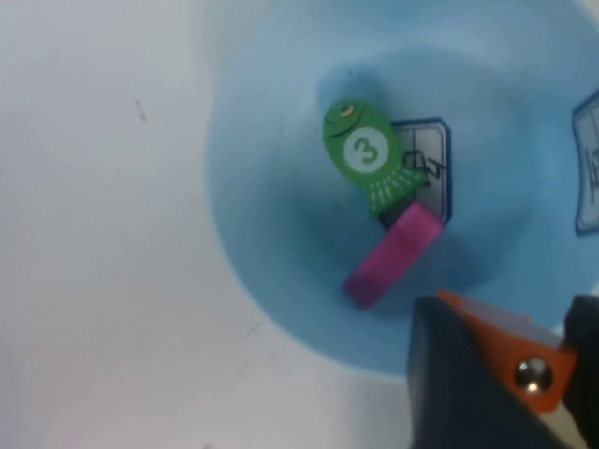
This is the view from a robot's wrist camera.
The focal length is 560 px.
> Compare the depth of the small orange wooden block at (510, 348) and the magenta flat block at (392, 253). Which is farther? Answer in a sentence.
The magenta flat block is deeper.
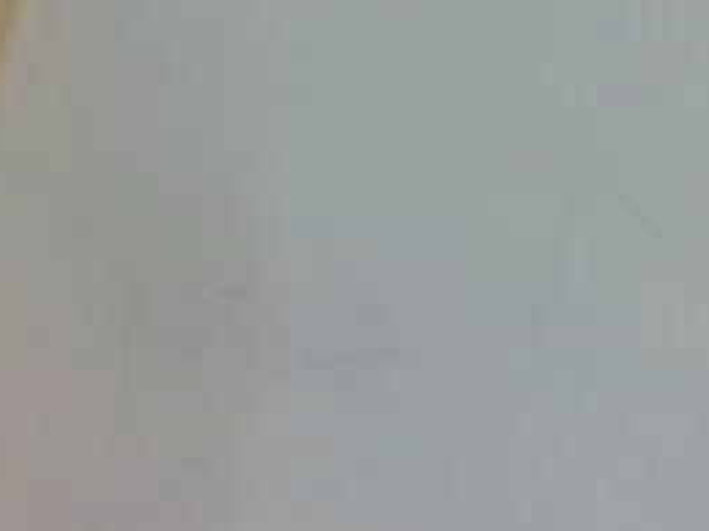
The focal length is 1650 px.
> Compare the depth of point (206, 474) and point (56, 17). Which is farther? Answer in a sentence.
Point (56, 17) is deeper.
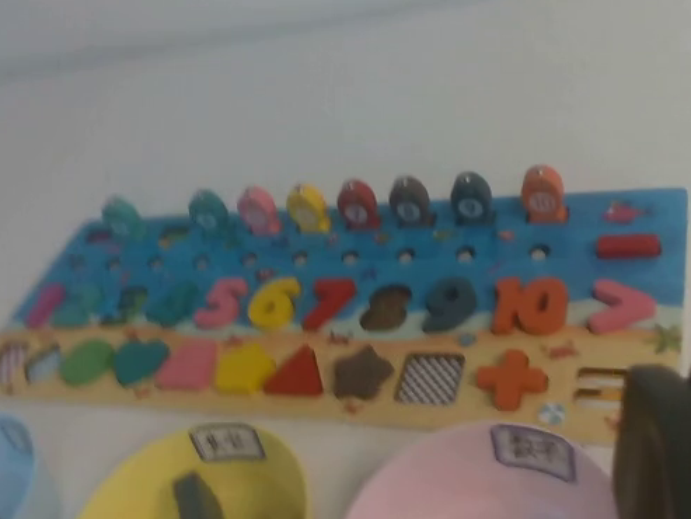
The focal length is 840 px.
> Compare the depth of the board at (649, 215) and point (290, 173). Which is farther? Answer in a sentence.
Point (290, 173) is deeper.
